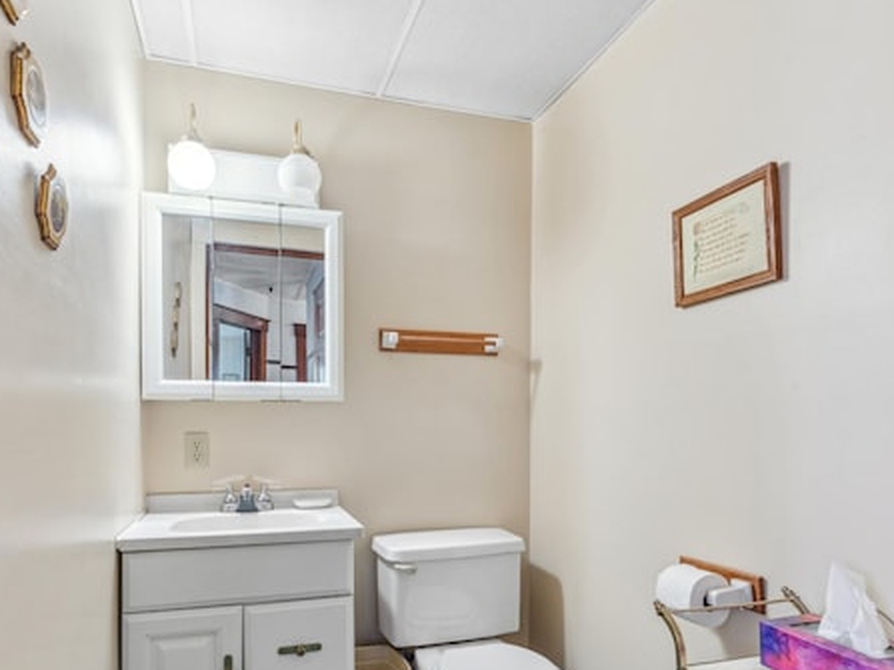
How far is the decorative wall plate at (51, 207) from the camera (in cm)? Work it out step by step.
Endpoints: (51, 164), (51, 250)
True span ~ 14.3 cm
Apparent span = 250 - 164 = 86 px
Focal length ~ 600 px
Distance = focal length * true span / apparent span = 600 * 14.3 / 86 = 99.8 cm
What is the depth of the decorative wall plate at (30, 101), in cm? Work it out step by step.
Endpoints: (24, 42), (34, 147)
True span ~ 15.4 cm
Apparent span = sqrt((34 - 24)**2 + (147 - 42)**2) = 105 px
Distance = focal length * true span / apparent span = 600 * 15.4 / 105 = 88.0 cm
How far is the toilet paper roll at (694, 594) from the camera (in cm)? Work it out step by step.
Endpoints: (654, 586), (727, 586)
True span ~ 17.5 cm
Apparent span = 727 - 654 = 73 px
Distance = focal length * true span / apparent span = 600 * 17.5 / 73 = 143.8 cm
